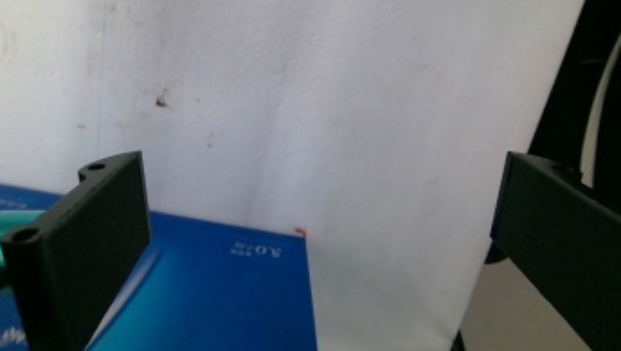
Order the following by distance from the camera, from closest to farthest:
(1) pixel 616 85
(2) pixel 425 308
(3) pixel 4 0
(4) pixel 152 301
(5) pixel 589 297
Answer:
(5) pixel 589 297 → (4) pixel 152 301 → (3) pixel 4 0 → (2) pixel 425 308 → (1) pixel 616 85

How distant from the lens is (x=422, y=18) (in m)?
0.250

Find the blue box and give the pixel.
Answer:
(202, 303)

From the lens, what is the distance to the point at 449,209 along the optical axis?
297mm

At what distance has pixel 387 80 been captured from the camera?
261 mm

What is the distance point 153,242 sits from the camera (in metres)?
0.244

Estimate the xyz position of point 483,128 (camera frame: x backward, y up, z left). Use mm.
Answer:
(-278, 33, -120)

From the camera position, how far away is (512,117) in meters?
0.277

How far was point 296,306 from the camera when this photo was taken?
21.5 cm

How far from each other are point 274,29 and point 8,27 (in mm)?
169

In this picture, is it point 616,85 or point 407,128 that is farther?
point 616,85

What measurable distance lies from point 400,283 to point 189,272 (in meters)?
0.170

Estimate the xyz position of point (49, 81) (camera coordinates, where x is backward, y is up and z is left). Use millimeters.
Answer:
(-243, 62, 172)

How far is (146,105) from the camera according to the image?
25.3cm

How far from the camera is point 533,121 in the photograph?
27.9cm

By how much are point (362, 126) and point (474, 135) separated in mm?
79

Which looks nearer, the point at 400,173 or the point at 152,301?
the point at 152,301

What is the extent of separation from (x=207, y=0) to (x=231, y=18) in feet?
0.058
